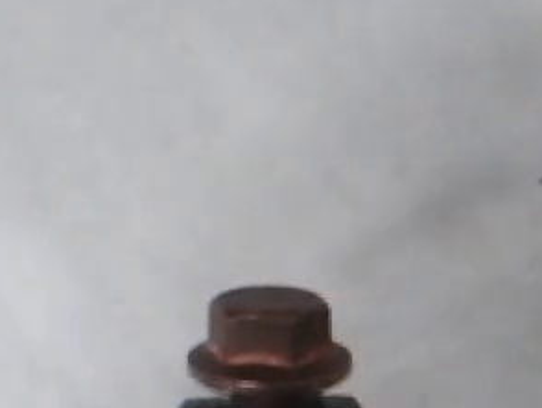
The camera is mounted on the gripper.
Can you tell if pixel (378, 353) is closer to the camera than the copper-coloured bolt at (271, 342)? no
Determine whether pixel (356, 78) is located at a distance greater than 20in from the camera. no
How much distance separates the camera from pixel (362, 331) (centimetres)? Somewhere near 19cm.
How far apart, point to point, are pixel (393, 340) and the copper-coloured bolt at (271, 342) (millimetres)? Approximately 96mm.
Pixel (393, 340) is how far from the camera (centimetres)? Looks like 19cm.
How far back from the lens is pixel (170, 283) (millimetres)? 194mm, roughly.
